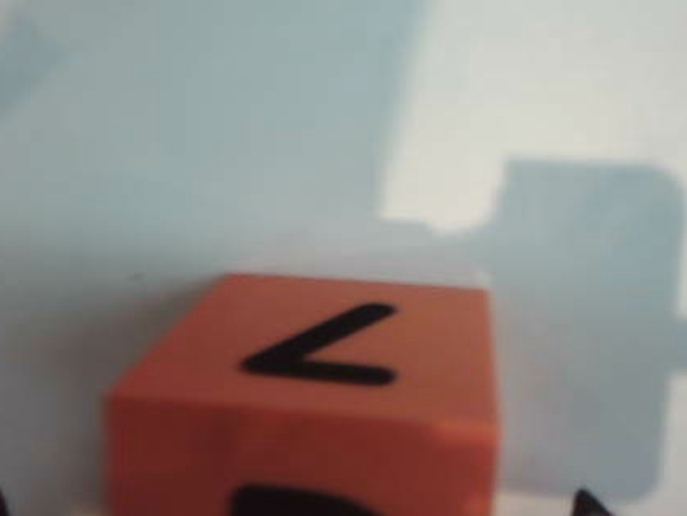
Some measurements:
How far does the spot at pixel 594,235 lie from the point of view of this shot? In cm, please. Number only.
13
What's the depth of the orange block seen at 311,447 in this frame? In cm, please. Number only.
9
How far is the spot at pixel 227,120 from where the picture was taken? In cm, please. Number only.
13
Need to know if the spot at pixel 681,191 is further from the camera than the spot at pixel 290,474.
Yes
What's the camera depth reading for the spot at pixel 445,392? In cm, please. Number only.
10
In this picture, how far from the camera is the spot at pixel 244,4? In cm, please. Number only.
13
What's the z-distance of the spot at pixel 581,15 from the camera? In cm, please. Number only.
12
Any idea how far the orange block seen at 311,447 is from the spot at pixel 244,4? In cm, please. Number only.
8
